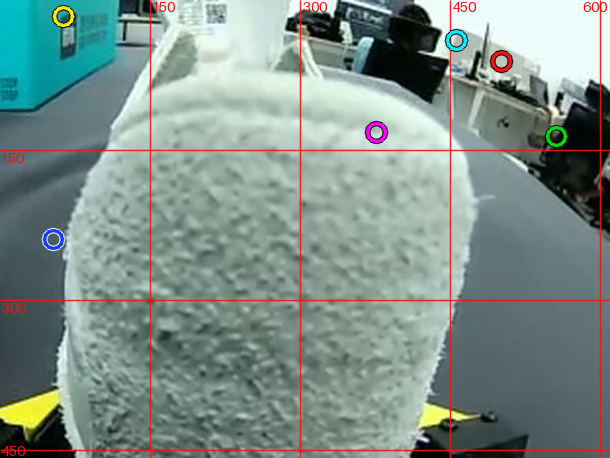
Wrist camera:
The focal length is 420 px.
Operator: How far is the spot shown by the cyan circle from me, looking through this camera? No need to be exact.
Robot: 123 inches
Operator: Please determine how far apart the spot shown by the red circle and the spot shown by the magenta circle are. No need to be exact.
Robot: 154 inches
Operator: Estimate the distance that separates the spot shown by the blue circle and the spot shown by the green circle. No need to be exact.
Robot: 154 inches
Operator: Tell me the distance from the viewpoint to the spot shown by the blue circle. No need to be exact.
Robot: 7 inches
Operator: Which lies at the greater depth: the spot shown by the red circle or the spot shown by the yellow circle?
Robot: the spot shown by the red circle
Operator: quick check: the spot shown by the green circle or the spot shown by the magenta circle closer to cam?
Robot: the spot shown by the magenta circle
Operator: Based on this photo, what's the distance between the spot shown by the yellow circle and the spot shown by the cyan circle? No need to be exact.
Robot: 136 inches
